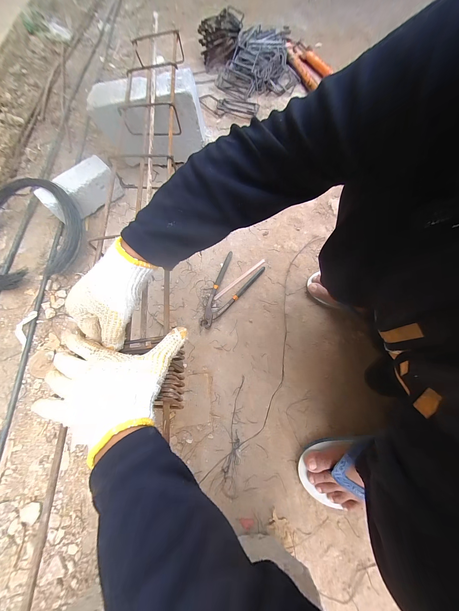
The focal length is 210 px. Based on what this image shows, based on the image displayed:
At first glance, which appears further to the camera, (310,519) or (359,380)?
(359,380)

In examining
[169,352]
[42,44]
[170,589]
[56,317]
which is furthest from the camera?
[42,44]

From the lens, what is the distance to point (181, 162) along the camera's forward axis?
0.686 m

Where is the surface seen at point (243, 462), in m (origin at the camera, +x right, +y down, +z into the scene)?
(0.028, 0.311, 0.407)

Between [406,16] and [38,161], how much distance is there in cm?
206.9

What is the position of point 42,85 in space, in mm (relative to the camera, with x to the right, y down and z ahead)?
(-815, -961, 896)

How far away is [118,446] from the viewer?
17.0 centimetres

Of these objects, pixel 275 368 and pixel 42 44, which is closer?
pixel 275 368

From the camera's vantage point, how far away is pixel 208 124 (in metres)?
0.772

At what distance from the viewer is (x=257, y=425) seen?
0.423 metres

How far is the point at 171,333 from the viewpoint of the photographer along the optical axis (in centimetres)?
26.9

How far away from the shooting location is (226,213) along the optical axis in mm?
227

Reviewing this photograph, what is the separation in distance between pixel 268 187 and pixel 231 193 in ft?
0.129

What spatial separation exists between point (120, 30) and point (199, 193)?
1.685 metres

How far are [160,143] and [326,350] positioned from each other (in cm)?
75.4

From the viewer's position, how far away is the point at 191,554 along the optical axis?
0.127m

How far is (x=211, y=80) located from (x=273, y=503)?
53.42 inches

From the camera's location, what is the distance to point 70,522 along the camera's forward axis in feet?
1.243

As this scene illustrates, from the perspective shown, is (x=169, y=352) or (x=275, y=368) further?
(x=275, y=368)

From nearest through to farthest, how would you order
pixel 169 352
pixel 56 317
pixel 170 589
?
pixel 170 589
pixel 169 352
pixel 56 317

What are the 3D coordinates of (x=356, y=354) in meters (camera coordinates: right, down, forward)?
(0.292, 0.114, 0.474)

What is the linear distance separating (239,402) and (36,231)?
0.747 meters

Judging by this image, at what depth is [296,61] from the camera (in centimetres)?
80.2
